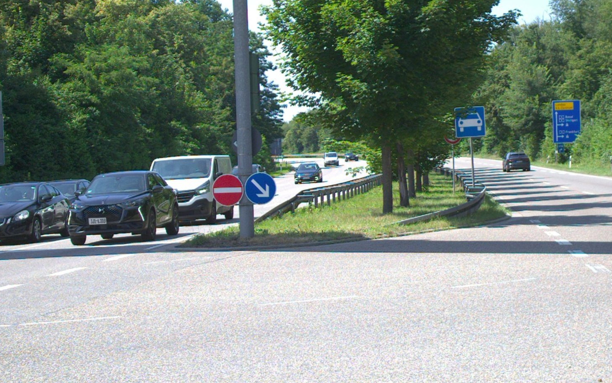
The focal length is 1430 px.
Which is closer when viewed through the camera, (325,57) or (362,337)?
(362,337)

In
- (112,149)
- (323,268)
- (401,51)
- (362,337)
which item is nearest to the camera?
(362,337)

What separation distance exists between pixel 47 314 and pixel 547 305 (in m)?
5.22

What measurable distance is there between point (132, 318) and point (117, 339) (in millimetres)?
1663

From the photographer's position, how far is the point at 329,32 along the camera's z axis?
33.3 m

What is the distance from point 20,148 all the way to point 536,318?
5531 cm

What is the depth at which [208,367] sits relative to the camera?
10774mm

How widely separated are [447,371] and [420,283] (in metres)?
7.35

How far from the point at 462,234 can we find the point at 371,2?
6.21 m

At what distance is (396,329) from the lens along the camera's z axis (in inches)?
511

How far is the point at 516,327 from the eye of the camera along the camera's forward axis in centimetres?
1305

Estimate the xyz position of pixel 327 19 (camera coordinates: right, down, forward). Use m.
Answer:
(0.50, -3.98, 33.26)

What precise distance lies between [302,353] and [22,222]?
73.8 feet

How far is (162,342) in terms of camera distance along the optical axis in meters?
12.3

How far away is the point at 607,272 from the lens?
18894 millimetres

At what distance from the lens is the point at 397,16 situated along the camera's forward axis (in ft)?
107

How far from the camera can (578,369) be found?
1039 centimetres

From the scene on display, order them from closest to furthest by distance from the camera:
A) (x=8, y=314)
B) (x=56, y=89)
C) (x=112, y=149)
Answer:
(x=8, y=314), (x=56, y=89), (x=112, y=149)

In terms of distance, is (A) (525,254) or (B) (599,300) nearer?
(B) (599,300)

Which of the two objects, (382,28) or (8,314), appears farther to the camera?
(382,28)

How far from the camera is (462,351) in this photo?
451 inches

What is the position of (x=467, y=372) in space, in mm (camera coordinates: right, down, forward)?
(1171, 1305, 10395)

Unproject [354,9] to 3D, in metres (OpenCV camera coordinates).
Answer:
(1.07, -3.96, 31.32)
